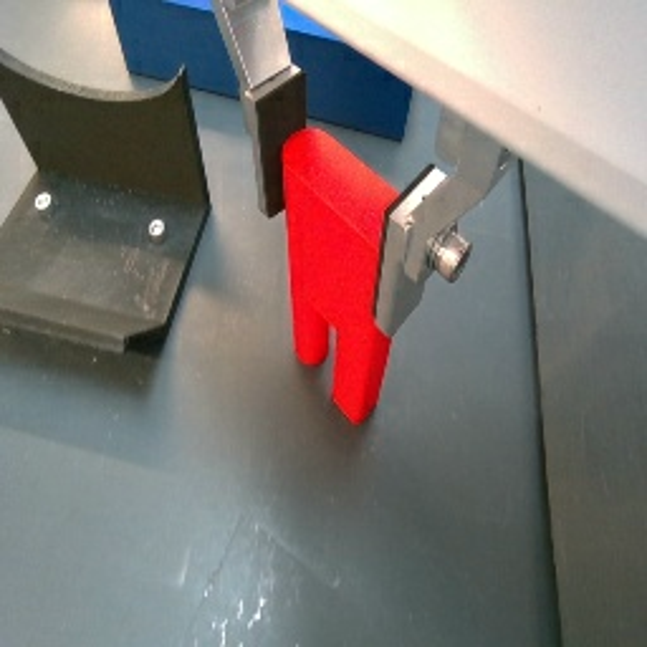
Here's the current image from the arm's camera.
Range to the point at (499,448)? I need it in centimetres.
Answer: 20.2 centimetres.
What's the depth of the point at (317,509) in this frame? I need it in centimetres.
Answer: 18.7 centimetres.
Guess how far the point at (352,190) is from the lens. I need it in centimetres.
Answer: 13.6 centimetres.
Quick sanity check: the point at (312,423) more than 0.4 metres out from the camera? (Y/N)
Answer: N.
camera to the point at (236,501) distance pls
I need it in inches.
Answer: 7.4 inches.
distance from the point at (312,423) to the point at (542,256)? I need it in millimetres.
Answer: 160 millimetres.
